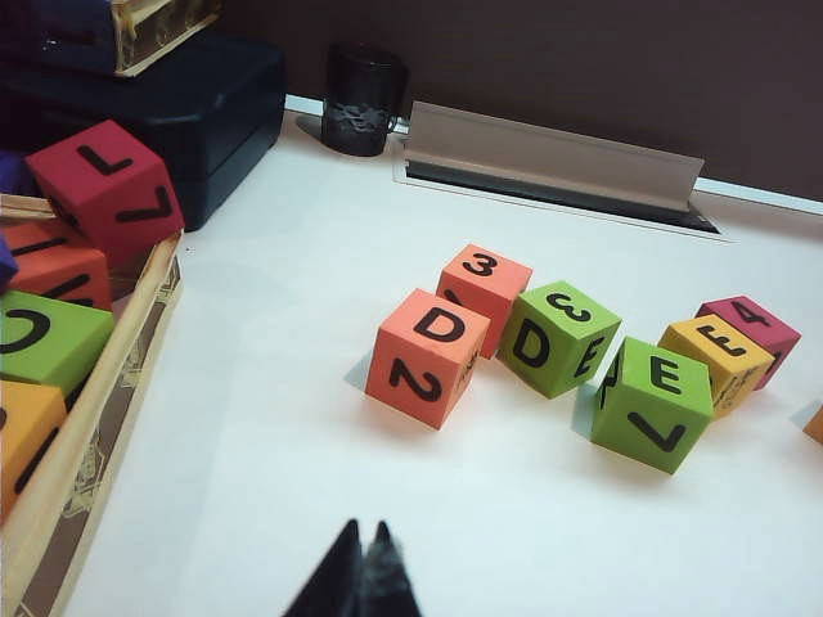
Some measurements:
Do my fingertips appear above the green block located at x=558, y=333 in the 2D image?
No.
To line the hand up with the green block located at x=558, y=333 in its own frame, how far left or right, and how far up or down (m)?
You'd move 0.091 m right and 0.107 m down.
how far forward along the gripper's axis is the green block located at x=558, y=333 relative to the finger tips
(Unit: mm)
Around 242 mm to go.
